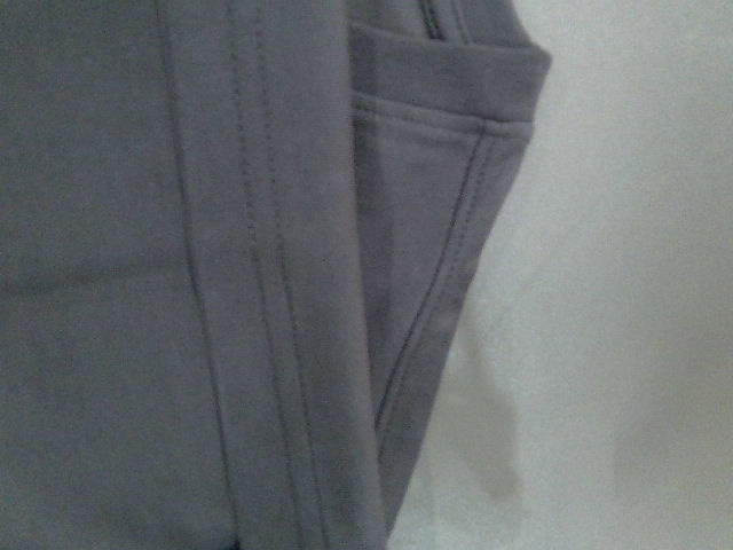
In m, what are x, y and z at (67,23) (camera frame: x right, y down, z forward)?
(-0.070, -0.058, 0.123)

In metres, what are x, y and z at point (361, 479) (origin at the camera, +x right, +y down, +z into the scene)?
(-0.002, 0.054, 0.138)

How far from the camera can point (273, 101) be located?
0.127 metres

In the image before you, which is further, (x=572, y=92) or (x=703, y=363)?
(x=703, y=363)

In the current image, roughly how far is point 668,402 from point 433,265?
9.1cm

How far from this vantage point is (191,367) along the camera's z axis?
5.32 inches

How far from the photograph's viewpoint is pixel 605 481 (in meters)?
0.164

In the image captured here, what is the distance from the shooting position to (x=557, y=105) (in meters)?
0.147

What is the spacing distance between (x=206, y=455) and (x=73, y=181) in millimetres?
76

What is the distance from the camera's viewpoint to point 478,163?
0.141 m

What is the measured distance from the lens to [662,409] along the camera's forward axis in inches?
6.53

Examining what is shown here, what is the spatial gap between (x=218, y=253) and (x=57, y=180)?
1.62 inches

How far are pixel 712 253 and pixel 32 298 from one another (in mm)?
192

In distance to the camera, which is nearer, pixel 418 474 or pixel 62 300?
pixel 62 300

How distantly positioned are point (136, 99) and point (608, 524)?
0.183 m

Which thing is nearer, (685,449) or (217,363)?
(217,363)

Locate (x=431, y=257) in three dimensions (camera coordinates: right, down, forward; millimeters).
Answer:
(17, -4, 142)

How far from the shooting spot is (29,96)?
0.125 metres

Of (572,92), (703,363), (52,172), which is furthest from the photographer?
(703,363)

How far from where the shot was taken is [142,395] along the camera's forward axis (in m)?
0.134

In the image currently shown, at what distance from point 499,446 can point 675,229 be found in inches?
3.29

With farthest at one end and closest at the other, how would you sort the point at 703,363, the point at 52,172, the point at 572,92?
the point at 703,363 → the point at 572,92 → the point at 52,172

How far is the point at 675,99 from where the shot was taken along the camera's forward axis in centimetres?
15.4
